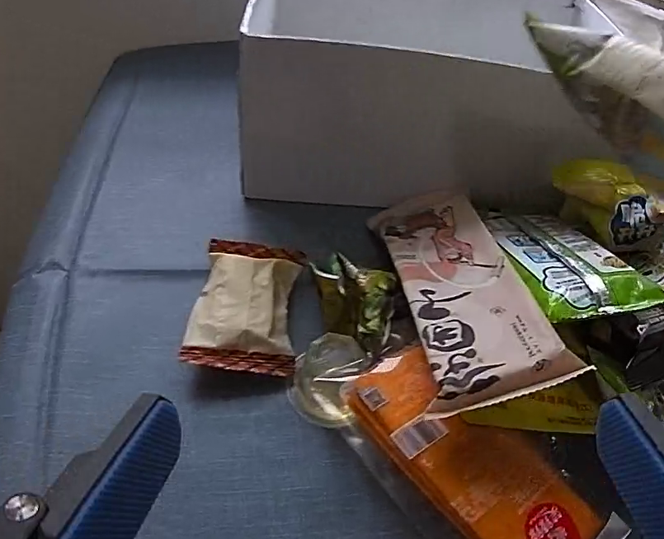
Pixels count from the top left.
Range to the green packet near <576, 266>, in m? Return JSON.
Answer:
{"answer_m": 0.235}
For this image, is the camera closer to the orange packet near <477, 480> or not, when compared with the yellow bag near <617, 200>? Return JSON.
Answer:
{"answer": true}
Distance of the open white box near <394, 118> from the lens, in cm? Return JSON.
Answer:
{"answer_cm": 29.4}
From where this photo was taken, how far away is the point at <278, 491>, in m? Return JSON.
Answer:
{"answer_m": 0.220}
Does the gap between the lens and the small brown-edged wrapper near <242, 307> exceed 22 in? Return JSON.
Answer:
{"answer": false}
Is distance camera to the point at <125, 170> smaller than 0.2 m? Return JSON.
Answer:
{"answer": false}
